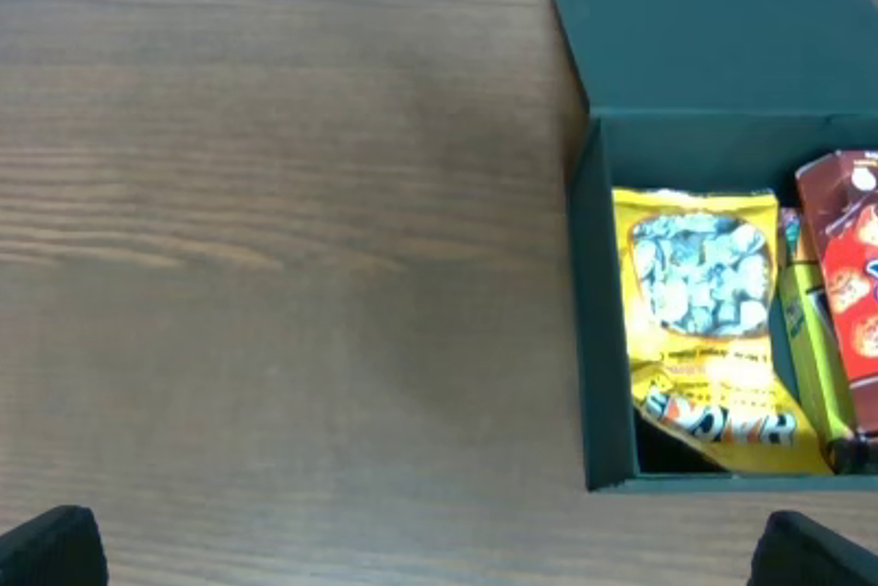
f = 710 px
Tell me whether the yellow candy bag near x=699, y=241 is left or right of the end effector. Tell me briefly.
Easy: right.

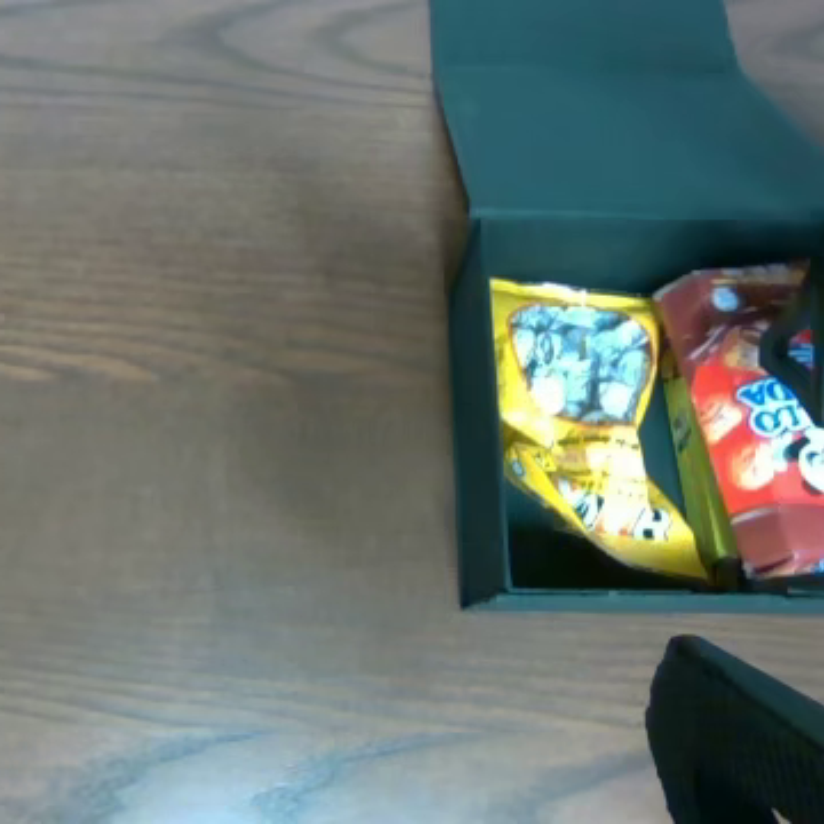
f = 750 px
Tell me whether the yellow candy bag near x=575, y=335 is left or right of the end effector. Tell me briefly.
Easy: right.

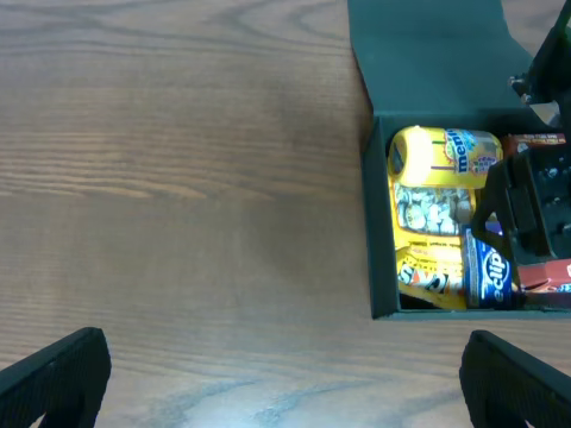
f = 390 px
Tell me whether the small blue packet near x=488, y=285 is left or right of the end effector. Tell me briefly.
Easy: right.

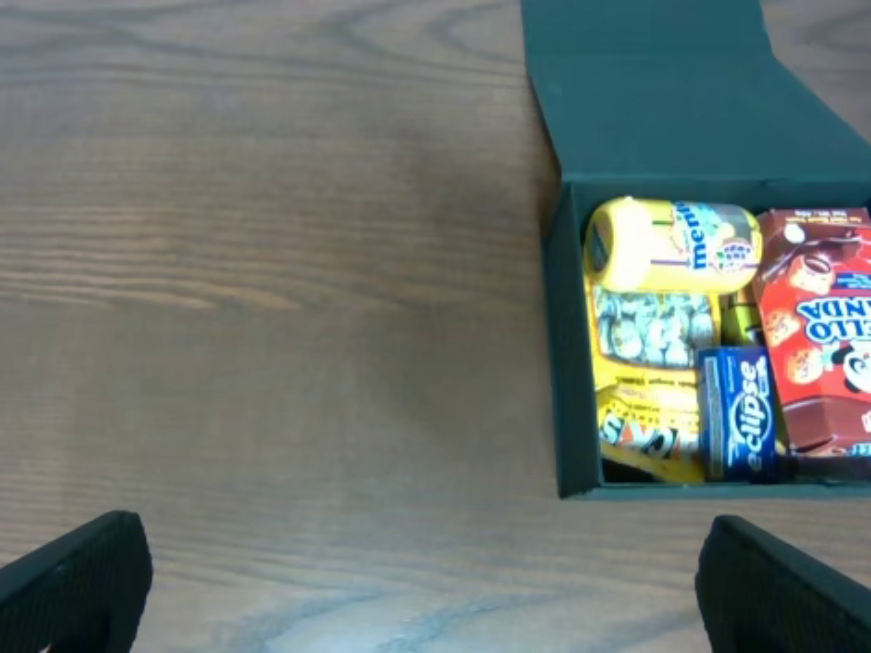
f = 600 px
Tell me whether the flap lid near x=669, y=99 is left or right of the end effector. Tell me briefly.
Easy: right.

